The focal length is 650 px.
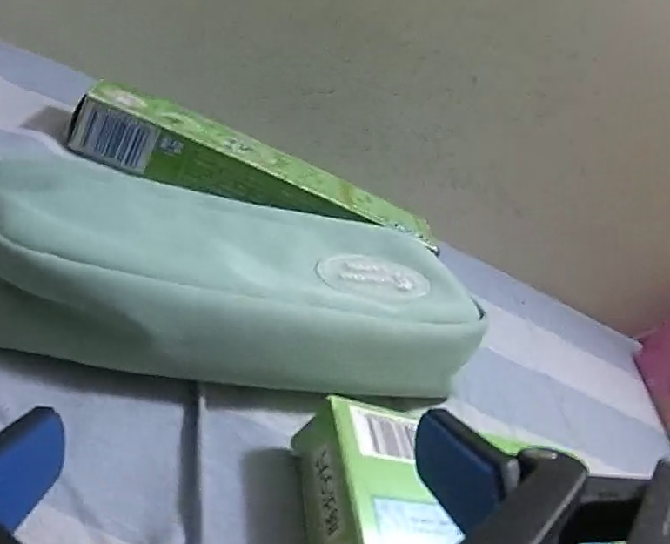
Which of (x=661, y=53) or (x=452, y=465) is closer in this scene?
(x=452, y=465)

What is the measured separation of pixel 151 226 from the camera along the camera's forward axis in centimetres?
19.4

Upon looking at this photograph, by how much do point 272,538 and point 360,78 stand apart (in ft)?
0.916

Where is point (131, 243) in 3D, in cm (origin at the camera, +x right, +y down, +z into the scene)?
(-5.9, -0.8, 18.2)

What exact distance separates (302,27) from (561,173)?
0.206 metres

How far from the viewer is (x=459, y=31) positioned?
1.191 feet

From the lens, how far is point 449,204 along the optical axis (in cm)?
43.5

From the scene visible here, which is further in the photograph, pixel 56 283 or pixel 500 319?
pixel 500 319

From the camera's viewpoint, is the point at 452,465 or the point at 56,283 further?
the point at 56,283

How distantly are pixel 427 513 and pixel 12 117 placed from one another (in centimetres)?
24.2

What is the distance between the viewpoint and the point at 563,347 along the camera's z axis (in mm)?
387

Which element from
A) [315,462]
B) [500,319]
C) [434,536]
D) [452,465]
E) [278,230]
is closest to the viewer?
[452,465]

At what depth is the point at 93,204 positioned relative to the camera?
7.45 inches

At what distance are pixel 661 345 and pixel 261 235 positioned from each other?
1.100 feet

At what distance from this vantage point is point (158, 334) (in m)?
0.176

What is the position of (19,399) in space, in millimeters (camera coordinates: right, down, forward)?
(-85, 35, 160)

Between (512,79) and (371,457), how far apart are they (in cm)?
29.3

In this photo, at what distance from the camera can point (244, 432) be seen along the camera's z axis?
0.195m

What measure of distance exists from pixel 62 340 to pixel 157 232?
0.147 feet

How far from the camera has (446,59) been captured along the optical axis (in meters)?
0.374

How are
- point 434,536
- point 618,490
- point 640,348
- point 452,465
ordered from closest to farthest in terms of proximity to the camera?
point 618,490 → point 452,465 → point 434,536 → point 640,348

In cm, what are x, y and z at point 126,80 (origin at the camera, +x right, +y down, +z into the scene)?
(-11.9, -11.2, 35.2)

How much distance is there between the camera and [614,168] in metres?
0.434
